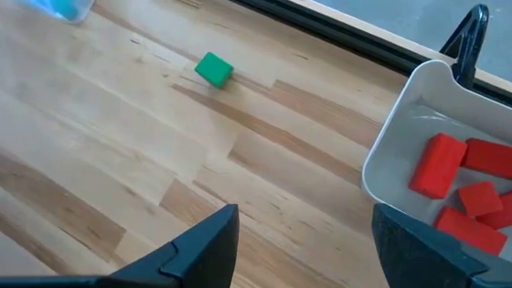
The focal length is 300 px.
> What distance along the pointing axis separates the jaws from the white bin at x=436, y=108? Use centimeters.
23.6 cm.
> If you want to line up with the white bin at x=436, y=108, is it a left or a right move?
Right.
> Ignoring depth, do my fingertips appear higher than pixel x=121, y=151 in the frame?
No.
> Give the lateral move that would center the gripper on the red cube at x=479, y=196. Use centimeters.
Right: 18.7 cm.
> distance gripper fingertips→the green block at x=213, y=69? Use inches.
11.7 in.
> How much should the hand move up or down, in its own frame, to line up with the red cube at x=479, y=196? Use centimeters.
Down: 7.5 cm.
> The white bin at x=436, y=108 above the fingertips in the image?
Yes.
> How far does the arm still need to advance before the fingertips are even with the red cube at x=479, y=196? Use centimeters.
16.7 cm.
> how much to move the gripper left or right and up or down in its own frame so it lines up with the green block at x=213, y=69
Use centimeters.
Left: 9.3 cm, up: 3.9 cm.
